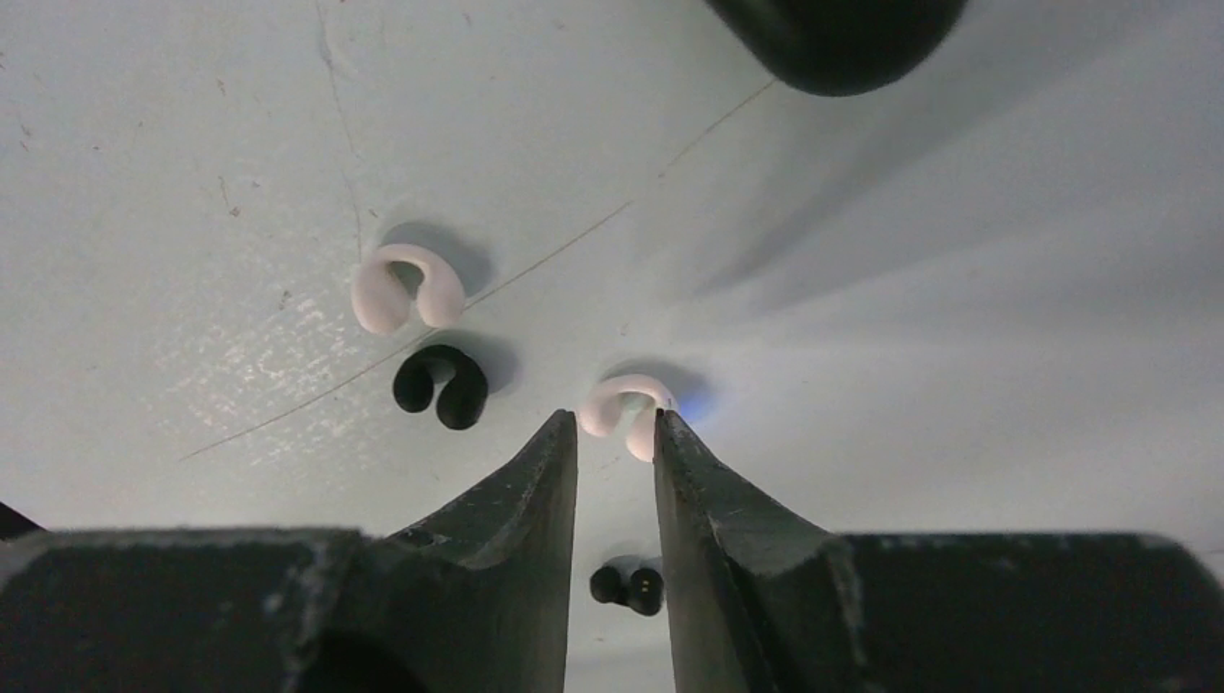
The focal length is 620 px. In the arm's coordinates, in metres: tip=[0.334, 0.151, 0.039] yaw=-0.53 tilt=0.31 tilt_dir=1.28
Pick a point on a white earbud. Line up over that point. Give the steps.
White earbud: at (380, 295)
Going straight down, the gripper lands at: (623, 356)
Error right in the picture ≈ -0.061 m
Error up in the picture ≈ 0.022 m
Picture right, in the arm's axes = (cos(yaw), sin(yaw)) = (cos(-0.53), sin(-0.53)) = (0.863, -0.506)
Picture up, in the arm's axes = (-sin(yaw), cos(yaw)) = (0.506, 0.863)
Move = error right · picture right + error up · picture up = -0.061 · (0.863, -0.506) + 0.022 · (0.506, 0.863) = (-0.042, 0.050) m
Target = tip + move = (0.334, 0.151) + (-0.042, 0.050) = (0.292, 0.201) m
Length of the move = √((-0.042)² + 0.050²) = 0.065 m
Already lined up (within 0.02 m)? 0.065 ≥ 0.02, so no
